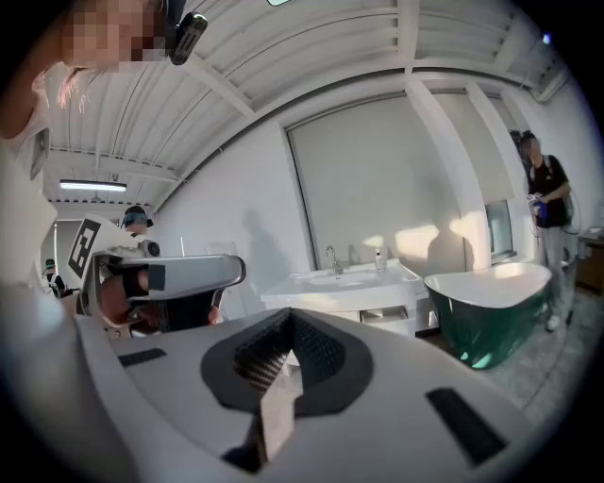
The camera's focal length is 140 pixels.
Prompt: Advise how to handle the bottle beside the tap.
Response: Grip it gently around the body and keep it upright.

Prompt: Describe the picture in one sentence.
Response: A fisheye view from a gripper shows a bright white room with a washbasin, a freestanding bathtub and several people, some wearing head-mounted gear.

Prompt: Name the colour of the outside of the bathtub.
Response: Dark green.

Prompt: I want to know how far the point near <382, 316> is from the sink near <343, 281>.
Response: ~371 millimetres

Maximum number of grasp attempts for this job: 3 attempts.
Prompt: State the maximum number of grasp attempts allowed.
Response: 3 attempts.

